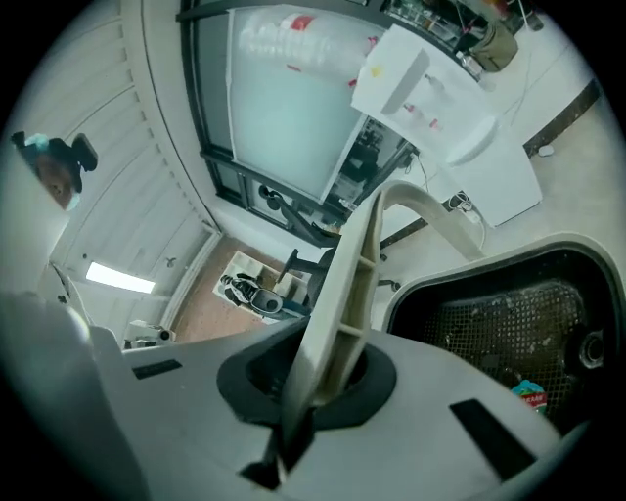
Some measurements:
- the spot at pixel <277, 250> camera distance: 2.866 meters
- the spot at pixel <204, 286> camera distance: 2.802 meters
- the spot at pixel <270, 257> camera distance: 3.384 meters
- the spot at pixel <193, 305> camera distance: 2.594 meters
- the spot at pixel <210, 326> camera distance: 2.544 meters
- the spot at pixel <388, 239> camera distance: 1.279 meters
